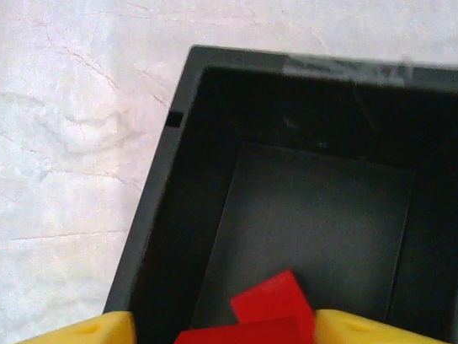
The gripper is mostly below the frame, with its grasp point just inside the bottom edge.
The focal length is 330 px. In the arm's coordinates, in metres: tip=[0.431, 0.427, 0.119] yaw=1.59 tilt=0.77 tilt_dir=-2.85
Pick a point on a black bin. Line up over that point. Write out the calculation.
Black bin: at (340, 172)
Going straight down, the gripper lands at: (257, 316)
Offset right in the image ≈ 0.045 m
Offset up in the image ≈ 0.076 m
Image right, in the arm's axes = (cos(yaw), sin(yaw)) = (cos(1.59), sin(1.59)) = (-0.019, 1.000)
Image up, in the arm's axes = (-sin(yaw), cos(yaw)) = (-1.000, -0.019)
Move = offset right × image right + offset up × image up = 0.045 × (-0.019, 1.000) + 0.076 × (-1.000, -0.019) = (-0.077, 0.044) m
Goal = tip + move = (0.431, 0.427) + (-0.077, 0.044) = (0.354, 0.471) m
Length of the move = √((-0.077)² + 0.044²) = 0.089 m
Already lined up (within 0.02 m)? 0.089 ≥ 0.02, so no
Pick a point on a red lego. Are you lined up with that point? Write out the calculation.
Red lego: at (278, 297)
Going straight down, the gripper lands at: (257, 316)
Offset right in the image ≈ 0.009 m
Offset up in the image ≈ 0.009 m
Image right, in the arm's axes = (cos(yaw), sin(yaw)) = (cos(1.59), sin(1.59)) = (-0.019, 1.000)
Image up, in the arm's axes = (-sin(yaw), cos(yaw)) = (-1.000, -0.019)
Move = offset right × image right + offset up × image up = 0.009 × (-0.019, 1.000) + 0.009 × (-1.000, -0.019) = (-0.009, 0.009) m
Goal = tip + move = (0.431, 0.427) + (-0.009, 0.009) = (0.422, 0.436) m
Length of the move = √((-0.009)² + 0.009²) = 0.013 m
Lined up (within 0.02 m)? 0.013 < 0.02, so yes
